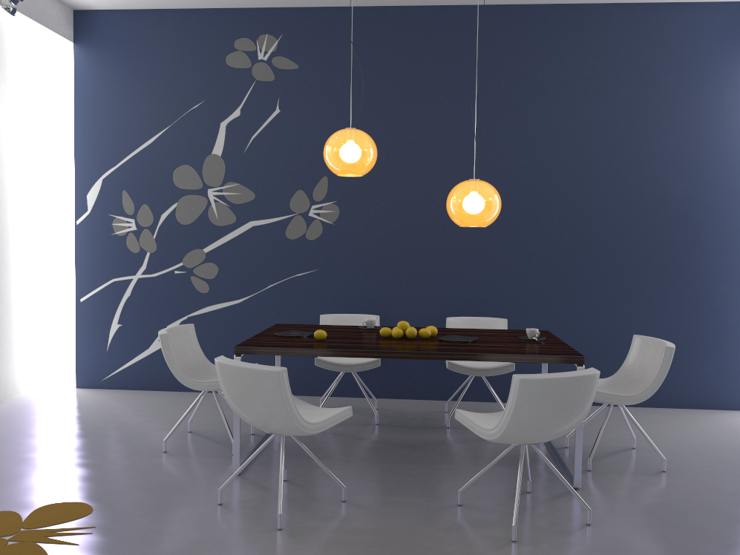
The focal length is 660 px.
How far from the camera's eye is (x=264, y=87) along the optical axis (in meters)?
5.92

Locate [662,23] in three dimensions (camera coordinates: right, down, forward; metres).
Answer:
(2.50, -2.17, 5.61)

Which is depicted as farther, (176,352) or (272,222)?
(272,222)

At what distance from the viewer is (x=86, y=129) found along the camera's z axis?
608 cm

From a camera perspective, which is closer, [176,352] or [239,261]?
[176,352]

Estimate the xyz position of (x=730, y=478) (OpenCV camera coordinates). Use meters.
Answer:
(2.21, 1.24, 4.03)

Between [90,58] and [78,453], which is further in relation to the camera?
[90,58]

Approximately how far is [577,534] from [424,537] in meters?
0.76

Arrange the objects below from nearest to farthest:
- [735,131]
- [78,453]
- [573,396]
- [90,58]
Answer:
[573,396] < [78,453] < [735,131] < [90,58]

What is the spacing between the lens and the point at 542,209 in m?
5.77

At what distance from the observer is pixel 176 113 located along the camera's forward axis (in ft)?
19.7

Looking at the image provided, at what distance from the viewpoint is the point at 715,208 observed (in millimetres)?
5654

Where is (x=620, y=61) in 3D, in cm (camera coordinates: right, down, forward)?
(216, -186, 565)

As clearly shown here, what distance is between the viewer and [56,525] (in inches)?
128

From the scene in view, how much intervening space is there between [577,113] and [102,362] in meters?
4.87

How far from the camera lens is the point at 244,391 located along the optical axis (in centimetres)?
326

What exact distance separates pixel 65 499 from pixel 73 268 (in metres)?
3.42

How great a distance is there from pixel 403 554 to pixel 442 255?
10.7 ft

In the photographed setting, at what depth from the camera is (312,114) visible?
232 inches

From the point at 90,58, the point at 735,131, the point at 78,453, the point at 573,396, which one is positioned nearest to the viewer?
the point at 573,396

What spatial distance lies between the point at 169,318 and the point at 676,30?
203 inches

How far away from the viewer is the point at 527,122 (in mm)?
5747

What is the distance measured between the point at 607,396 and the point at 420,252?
2.27 m
